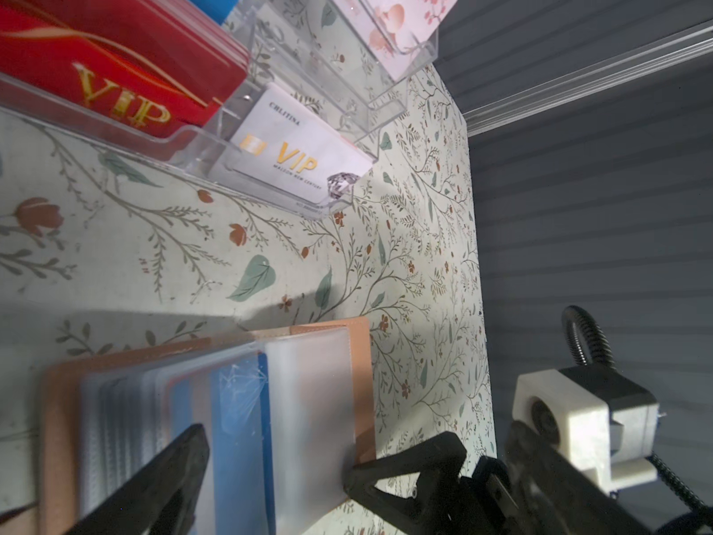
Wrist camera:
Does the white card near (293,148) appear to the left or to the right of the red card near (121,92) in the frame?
right
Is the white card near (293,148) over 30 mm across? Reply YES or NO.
YES
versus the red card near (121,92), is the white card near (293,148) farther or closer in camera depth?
farther
